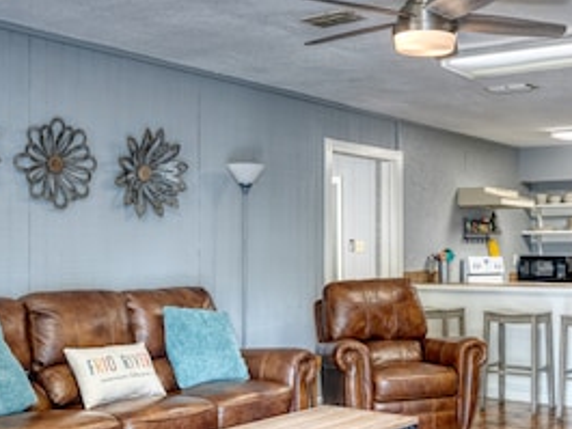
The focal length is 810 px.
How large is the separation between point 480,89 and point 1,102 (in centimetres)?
312

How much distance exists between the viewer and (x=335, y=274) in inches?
265

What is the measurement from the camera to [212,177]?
5.62 metres

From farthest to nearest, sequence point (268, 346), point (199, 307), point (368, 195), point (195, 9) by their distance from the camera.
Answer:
point (368, 195)
point (268, 346)
point (199, 307)
point (195, 9)

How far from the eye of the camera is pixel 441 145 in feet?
25.9

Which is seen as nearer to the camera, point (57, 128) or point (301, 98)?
point (57, 128)

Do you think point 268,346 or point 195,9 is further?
point 268,346

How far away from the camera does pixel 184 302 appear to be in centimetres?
496

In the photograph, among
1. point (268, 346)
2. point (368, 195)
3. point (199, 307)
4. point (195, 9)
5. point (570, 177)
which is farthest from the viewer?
point (570, 177)

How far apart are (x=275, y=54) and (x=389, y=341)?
2088mm

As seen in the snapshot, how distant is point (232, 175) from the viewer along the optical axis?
5.69 meters

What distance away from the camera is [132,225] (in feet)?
16.9

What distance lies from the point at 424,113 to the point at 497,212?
2532 mm

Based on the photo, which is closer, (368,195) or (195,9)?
(195,9)

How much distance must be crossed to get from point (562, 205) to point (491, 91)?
3772mm

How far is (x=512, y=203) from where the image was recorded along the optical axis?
8222 mm

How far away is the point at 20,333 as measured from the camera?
13.8ft

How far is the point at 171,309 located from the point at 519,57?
241 cm

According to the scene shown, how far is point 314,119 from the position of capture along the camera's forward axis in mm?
6420

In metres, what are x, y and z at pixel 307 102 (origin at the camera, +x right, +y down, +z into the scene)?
(0.18, -0.87, 6.35)

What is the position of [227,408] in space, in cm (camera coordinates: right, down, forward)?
(-29, 99, 417)

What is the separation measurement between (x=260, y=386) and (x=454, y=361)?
54.0 inches

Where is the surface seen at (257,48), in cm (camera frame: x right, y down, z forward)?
(-15, -96, 483)
